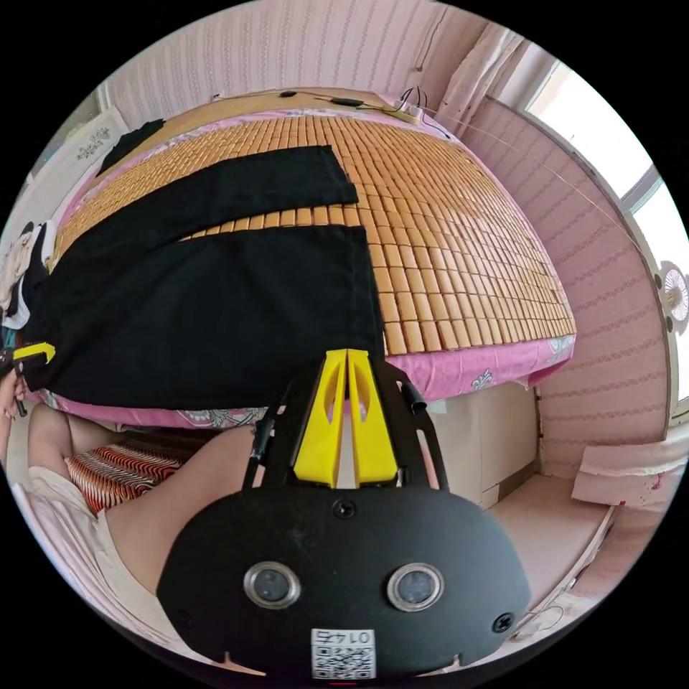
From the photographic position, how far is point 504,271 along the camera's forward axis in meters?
0.287

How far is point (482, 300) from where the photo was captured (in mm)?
254

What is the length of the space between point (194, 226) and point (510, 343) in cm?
51.5

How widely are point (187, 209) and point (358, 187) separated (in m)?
0.292

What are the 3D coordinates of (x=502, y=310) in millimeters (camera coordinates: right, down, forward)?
(251, -64, 259)

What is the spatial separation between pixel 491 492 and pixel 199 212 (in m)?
1.405

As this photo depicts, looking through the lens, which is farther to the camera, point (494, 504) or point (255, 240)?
point (494, 504)

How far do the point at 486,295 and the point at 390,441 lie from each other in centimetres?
30.5

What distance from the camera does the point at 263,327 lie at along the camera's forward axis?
0.205m

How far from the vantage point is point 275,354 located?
0.203 metres

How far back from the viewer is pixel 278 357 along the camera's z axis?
0.203 metres

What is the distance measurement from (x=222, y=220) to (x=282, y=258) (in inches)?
5.05

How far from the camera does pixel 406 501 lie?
4.4 centimetres

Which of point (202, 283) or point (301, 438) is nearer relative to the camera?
point (301, 438)

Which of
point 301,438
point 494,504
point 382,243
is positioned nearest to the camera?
point 301,438

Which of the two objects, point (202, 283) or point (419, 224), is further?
point (419, 224)

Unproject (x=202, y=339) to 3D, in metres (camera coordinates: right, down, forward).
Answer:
(-0.161, -0.013, 0.194)

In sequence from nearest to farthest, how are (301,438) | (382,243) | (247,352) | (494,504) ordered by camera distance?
(301,438) < (247,352) < (382,243) < (494,504)

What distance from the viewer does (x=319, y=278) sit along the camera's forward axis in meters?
0.224

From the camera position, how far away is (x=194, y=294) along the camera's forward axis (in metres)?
0.200

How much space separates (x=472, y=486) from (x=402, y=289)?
97.1 cm

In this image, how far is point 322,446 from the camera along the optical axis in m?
0.066

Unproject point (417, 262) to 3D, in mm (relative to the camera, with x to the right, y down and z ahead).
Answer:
(101, -123, 254)
